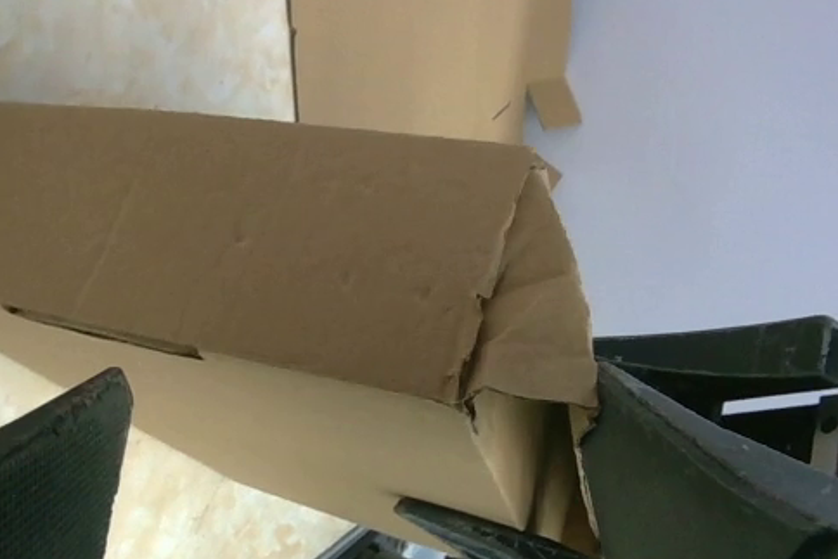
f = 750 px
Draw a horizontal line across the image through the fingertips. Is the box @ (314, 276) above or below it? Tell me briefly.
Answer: In the image, the box @ (314, 276) is above the fingertips.
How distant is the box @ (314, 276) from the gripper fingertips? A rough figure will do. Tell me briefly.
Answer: The gap is 3 centimeters.
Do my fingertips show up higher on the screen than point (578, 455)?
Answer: Yes.
